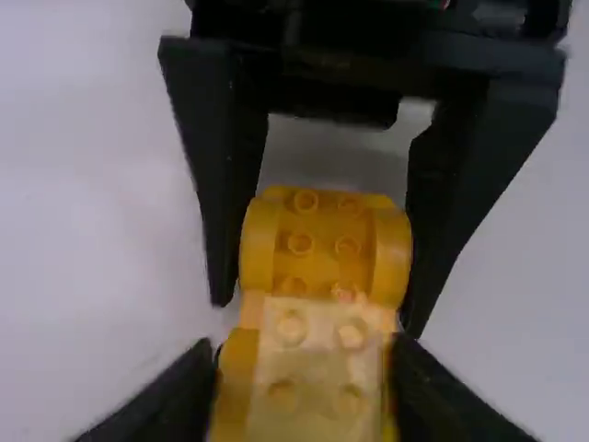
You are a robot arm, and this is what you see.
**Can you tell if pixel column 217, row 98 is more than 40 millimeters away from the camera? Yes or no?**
yes

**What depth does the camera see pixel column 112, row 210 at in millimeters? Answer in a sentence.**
Pixel column 112, row 210 lies at roughly 153 millimeters from the camera.

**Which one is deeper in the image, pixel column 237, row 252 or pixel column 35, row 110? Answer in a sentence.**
Of pixel column 35, row 110 and pixel column 237, row 252, the more distant from the viewpoint is pixel column 35, row 110.

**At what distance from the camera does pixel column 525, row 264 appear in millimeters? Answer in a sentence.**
The z-distance from the camera to pixel column 525, row 264 is 148 millimeters.

